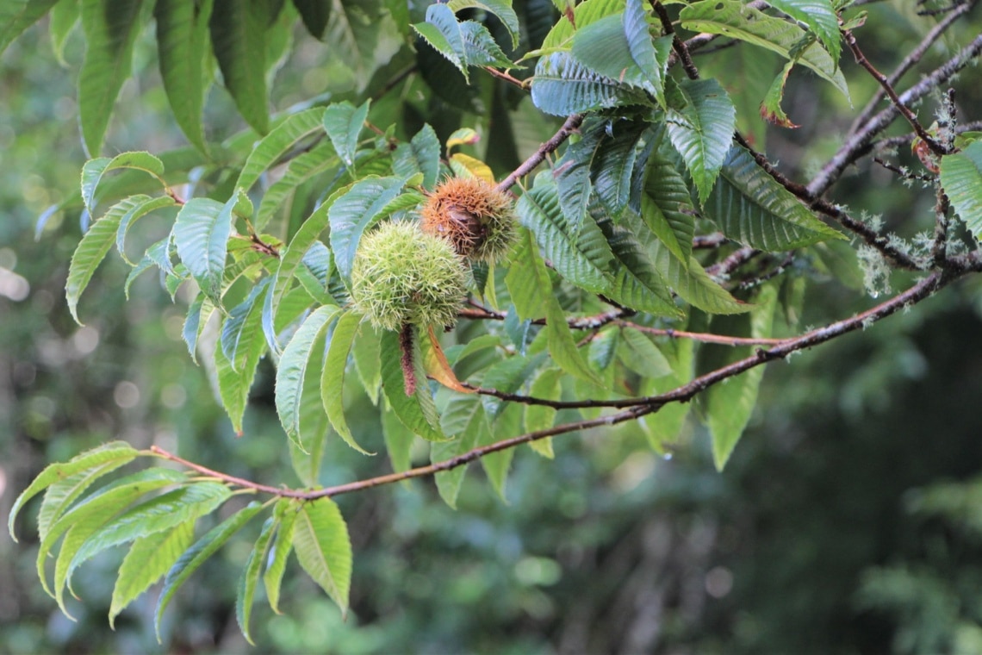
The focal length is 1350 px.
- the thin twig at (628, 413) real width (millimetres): 8
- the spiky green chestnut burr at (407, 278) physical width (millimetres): 57
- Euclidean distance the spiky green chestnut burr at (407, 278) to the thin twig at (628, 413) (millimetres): 234
